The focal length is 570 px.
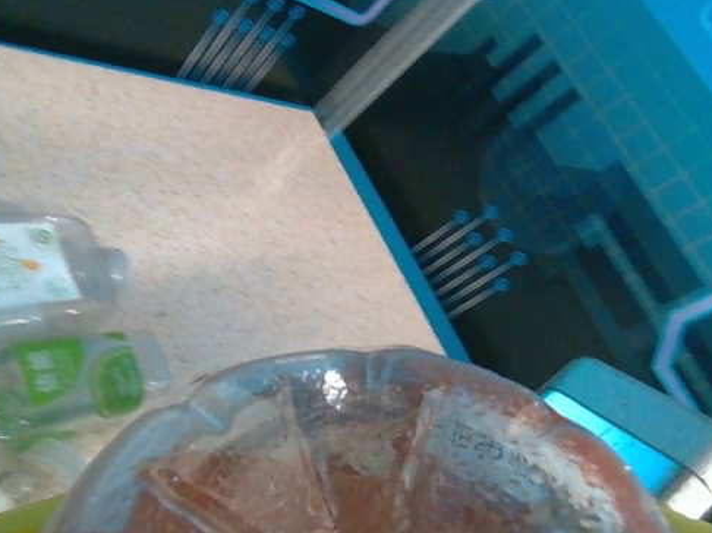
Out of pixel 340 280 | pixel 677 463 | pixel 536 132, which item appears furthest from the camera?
pixel 536 132

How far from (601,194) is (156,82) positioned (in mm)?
537

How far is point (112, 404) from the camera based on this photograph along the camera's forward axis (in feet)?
1.134

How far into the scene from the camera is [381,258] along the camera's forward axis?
2.545 feet

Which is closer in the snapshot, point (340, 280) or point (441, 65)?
point (340, 280)

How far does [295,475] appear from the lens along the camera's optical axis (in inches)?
2.62

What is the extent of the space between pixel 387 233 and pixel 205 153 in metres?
0.302

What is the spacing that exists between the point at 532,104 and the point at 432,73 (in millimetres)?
153

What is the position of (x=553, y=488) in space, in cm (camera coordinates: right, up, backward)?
(2.3, -2.6, -6.7)

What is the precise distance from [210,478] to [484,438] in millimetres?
34

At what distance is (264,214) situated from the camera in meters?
0.646

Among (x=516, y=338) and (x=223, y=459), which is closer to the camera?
(x=223, y=459)

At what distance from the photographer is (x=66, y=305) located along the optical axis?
1.179 ft

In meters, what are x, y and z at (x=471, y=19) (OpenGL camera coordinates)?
(0.153, 0.330, -0.778)

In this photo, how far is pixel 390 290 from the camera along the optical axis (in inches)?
29.43

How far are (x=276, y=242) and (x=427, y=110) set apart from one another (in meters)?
0.335

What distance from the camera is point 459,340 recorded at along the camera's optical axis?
2.687 feet

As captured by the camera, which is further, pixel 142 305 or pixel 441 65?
pixel 441 65

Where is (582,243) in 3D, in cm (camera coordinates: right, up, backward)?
(28.1, 2.8, -71.9)

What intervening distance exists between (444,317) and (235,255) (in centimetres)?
36.1

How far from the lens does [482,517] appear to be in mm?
65

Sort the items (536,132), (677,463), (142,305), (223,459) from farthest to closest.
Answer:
(536,132), (142,305), (677,463), (223,459)

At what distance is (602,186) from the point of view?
702mm
